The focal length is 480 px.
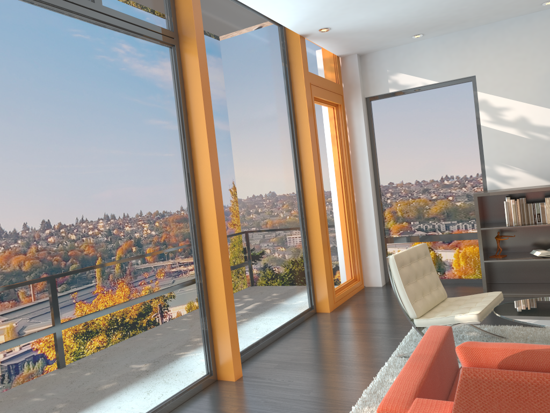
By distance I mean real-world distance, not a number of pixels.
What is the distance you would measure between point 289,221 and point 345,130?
6.14ft

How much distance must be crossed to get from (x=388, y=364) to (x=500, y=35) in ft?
13.9

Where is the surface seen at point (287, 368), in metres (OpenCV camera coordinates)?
(0.10, 1.34, 3.84)

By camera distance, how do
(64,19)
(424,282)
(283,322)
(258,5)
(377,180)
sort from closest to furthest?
(64,19) → (424,282) → (258,5) → (283,322) → (377,180)

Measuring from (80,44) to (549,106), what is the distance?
505cm

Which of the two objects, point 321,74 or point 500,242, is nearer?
point 500,242

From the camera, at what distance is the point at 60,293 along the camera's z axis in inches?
104

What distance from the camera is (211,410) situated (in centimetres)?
322

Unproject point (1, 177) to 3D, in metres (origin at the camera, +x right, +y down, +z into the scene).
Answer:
(-1.39, -0.12, 2.41)

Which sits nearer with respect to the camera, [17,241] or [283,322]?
[17,241]

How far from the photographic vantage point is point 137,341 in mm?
3108

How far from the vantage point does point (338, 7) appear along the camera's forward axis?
4.65 meters

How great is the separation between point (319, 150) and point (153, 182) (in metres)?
2.87

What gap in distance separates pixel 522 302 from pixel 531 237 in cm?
254

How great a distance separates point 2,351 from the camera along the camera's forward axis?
2.34 m

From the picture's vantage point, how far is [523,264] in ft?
18.3

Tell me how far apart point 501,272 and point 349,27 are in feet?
11.1

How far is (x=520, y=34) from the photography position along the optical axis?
219 inches

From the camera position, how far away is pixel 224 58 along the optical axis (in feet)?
14.1

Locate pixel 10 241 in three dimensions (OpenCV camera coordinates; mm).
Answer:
(-1345, 200, 2421)

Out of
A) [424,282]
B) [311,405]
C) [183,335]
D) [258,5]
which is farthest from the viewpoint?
[258,5]

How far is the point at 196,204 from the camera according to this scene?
372 cm

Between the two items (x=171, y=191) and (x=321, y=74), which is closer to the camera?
(x=171, y=191)
